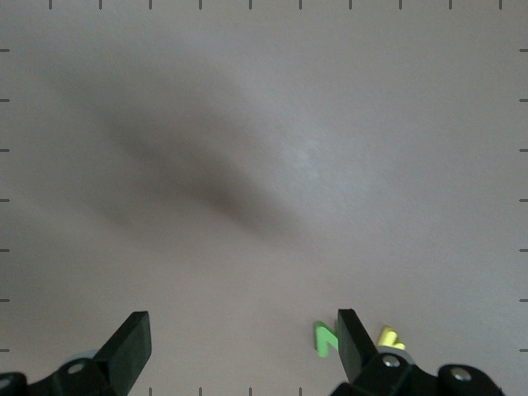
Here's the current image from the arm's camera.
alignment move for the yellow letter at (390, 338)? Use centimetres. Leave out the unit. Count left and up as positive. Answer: -12.7, -8.3
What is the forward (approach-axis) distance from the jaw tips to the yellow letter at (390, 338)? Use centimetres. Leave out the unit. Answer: 11.8
